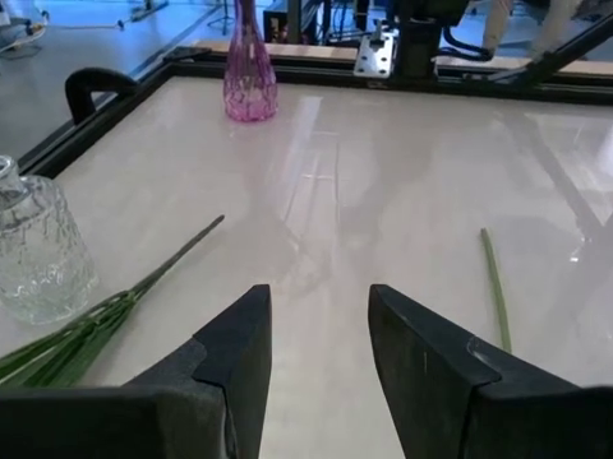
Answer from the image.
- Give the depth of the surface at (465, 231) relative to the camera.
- The surface at (465, 231) sits about 36.1 cm away.
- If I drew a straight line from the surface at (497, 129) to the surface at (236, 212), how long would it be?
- Approximately 33.7 cm.
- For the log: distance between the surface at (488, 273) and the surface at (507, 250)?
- 3.6 cm
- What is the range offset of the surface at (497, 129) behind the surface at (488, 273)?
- It's 18.5 cm farther away.
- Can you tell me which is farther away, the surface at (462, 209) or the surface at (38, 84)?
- The surface at (38, 84), it's more distant.
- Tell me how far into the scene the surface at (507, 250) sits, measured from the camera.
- Somewhere near 34.4 cm.
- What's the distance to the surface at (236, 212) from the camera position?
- Maybe 37.3 cm.
